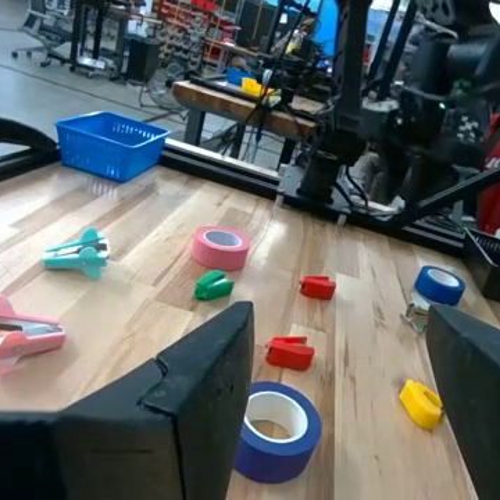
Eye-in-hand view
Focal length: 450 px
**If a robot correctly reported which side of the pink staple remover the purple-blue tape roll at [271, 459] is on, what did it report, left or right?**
right

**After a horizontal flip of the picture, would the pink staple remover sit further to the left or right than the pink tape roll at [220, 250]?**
right

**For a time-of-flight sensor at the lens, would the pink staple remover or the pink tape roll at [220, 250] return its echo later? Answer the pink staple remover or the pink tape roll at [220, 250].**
the pink tape roll

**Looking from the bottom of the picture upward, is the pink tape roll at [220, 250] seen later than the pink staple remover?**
yes

